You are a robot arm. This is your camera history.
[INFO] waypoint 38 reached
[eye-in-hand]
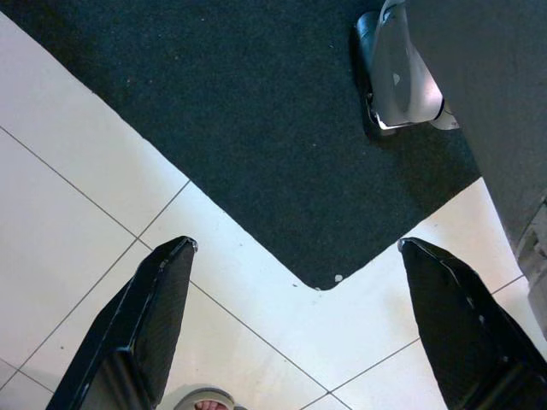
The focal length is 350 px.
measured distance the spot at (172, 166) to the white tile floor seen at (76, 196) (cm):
22.6
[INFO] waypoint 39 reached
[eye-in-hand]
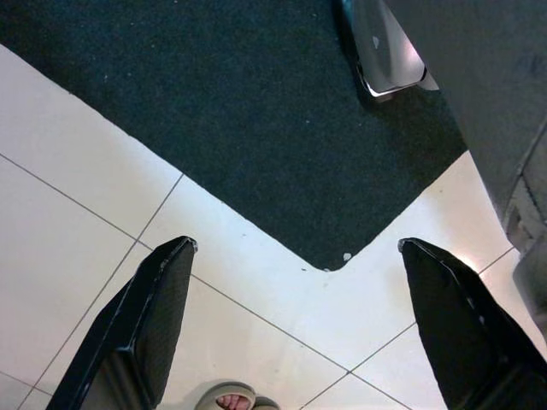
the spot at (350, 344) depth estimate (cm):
84.6
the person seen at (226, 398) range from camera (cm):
89.6
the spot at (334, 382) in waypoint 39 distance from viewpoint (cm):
91.2
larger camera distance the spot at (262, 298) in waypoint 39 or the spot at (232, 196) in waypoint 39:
spot at (262, 298) in waypoint 39
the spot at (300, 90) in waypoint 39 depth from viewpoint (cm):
56.8
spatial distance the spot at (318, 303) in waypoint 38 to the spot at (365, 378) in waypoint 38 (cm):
28.1
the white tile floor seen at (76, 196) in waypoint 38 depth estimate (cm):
69.8
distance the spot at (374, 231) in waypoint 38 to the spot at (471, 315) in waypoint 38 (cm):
62.0
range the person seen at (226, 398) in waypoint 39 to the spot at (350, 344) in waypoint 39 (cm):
36.2
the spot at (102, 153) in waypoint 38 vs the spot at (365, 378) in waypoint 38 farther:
spot at (365, 378) in waypoint 38
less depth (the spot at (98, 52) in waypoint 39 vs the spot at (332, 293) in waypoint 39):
spot at (98, 52) in waypoint 39
